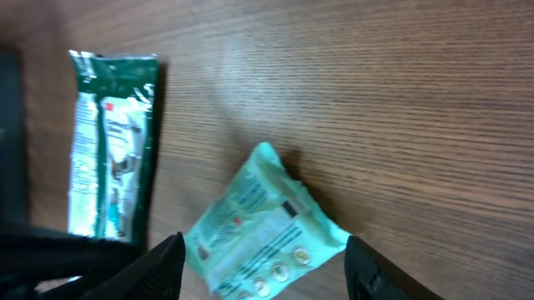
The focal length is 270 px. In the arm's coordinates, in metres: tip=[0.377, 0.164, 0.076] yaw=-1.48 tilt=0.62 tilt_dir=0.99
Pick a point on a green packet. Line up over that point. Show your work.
Green packet: pixel (264, 236)
Spot straight below the gripper: (332, 197)
Error right in the picture ~ -0.033 m
Error up in the picture ~ -0.023 m
Picture right, in the arm's axes = (cos(yaw), sin(yaw)) = (cos(-1.48), sin(-1.48)) = (0.091, -0.996)
Picture up, in the arm's axes = (-sin(yaw), cos(yaw)) = (0.996, 0.091)
Move = error right * picture right + error up * picture up = -0.033 * (0.091, -0.996) + (-0.023) * (0.996, 0.091) = (-0.026, 0.031) m
Target = tip + move = (0.377, 0.164) + (-0.026, 0.031) = (0.351, 0.195) m
Length of the move = sqrt((-0.026)**2 + 0.031**2) = 0.040 m
Lined up already (within 0.02 m)? 0.040 >= 0.02, so no
